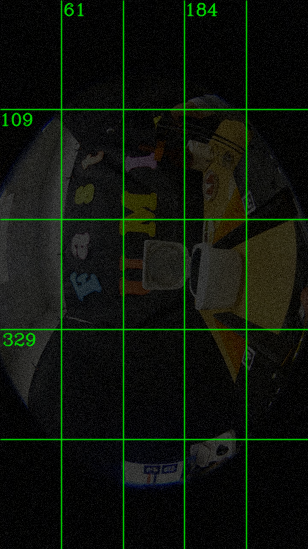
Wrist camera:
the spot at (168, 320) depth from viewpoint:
1010 mm
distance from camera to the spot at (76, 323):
921 mm
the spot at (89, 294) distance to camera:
994 mm
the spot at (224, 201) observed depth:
484 mm
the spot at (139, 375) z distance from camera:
646 mm
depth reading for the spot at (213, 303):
377 mm
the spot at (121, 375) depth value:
624 mm
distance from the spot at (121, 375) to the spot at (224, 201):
1105 mm
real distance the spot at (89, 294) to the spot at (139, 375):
751 mm
